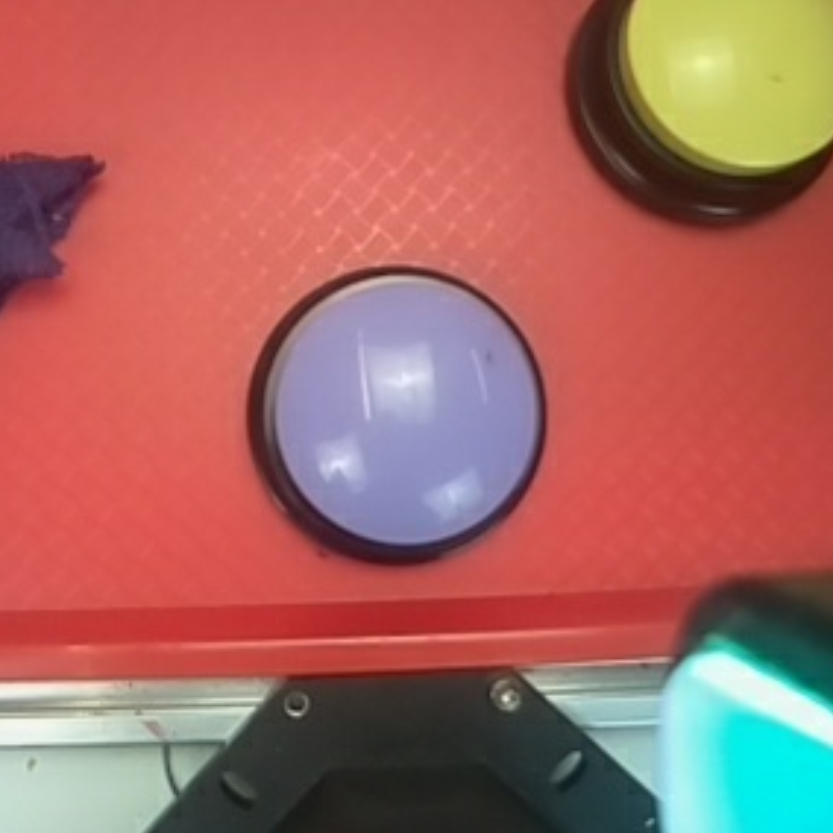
1. If a printed copy of the photo were rotated by 180 degrees once, where would the yellow button at (737, 57) be, left or right?
1) left 2) right
1
2. Sweeping your eyes across this photo in one direction, from which side, right or left, should you start so that the pale counter strip is seen before the blue-purple button at (400, 412)?
1) left 2) right
1
3. If x-coordinates increased from the right edge toward the left edge, would the yellow button at (737, 57) have a lower x-coordinate than the pale counter strip?
1) no 2) yes
2
4. When handing tools across in bottom-to-top image order, which of the blue-purple button at (400, 412) or the pale counter strip passes over first?
1) the pale counter strip 2) the blue-purple button
1
5. Pushing a blind up over this picture from the bottom, which disappears first: the blue-purple button at (400, 412) or the pale counter strip?
1) the pale counter strip 2) the blue-purple button
1
